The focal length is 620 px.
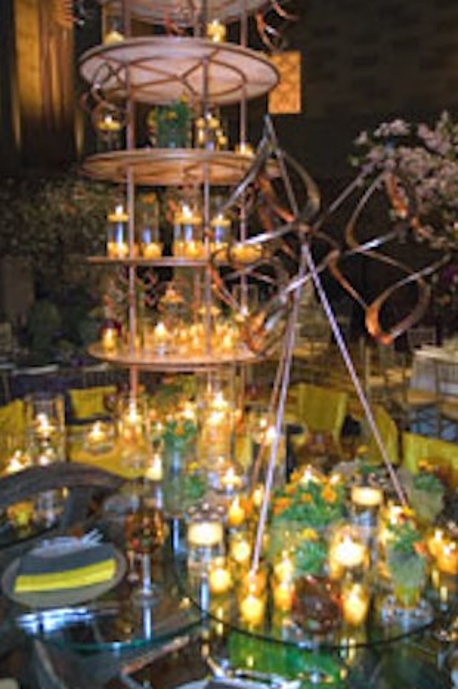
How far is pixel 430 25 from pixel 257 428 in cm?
955

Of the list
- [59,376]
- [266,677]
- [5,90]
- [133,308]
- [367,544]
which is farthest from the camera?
[5,90]

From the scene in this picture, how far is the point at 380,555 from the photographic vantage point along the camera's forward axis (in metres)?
1.73

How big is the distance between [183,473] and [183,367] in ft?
1.45

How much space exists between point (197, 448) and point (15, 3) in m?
9.33

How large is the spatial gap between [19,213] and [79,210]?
27.2 inches

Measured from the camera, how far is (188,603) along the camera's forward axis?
1671 mm

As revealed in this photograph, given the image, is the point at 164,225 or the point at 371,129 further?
the point at 371,129

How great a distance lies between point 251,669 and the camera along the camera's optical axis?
150cm

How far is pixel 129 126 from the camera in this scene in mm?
2569

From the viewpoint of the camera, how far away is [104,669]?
171 centimetres

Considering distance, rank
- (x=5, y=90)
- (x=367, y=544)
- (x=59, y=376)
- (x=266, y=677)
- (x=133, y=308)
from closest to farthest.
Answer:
(x=266, y=677), (x=367, y=544), (x=133, y=308), (x=59, y=376), (x=5, y=90)

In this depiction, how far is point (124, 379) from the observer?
5444mm

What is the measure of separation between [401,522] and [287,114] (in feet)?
35.4

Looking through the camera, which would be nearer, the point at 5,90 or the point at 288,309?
the point at 288,309

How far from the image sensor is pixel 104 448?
2.88 m

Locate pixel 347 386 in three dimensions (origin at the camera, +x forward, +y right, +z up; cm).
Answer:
(731, 140, -49)

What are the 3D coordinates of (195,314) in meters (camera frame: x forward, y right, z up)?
(3.25, -0.17, 0.16)

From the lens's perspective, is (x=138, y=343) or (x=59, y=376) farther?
(x=59, y=376)

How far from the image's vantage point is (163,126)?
8.30 feet

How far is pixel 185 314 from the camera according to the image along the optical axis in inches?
127

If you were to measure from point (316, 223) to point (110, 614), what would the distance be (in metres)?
1.15

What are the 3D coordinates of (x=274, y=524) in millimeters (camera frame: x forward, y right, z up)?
(1750, 126, -501)
